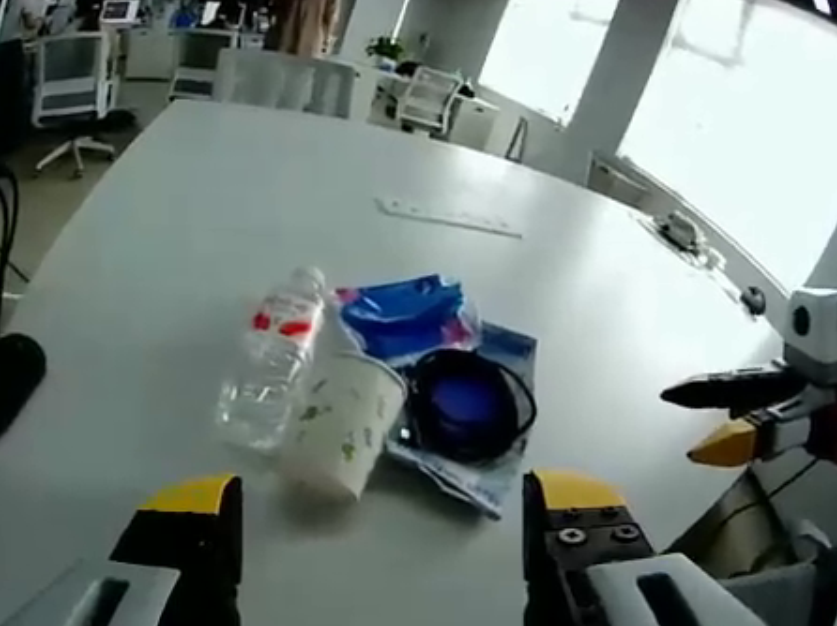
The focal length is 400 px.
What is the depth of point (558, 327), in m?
0.487
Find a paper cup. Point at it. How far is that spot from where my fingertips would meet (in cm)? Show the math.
Where the fingertips would meet: at (376, 460), depth: about 12.4 cm
Paper cup: at (348, 413), depth: about 22.2 cm
Ahead = object depth - fingertip depth = 22.2 - 12.4 = 9.8 cm
Right of the fingertips: about -1.8 cm
Down from the fingertips: about 1.0 cm
Distance = sqrt(ahead^2 + right^2 + down^2) = sqrt(9.8^2 + (-1.8)^2 + 1.0^2) = 10.0 cm
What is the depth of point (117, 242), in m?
0.360
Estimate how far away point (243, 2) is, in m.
2.214
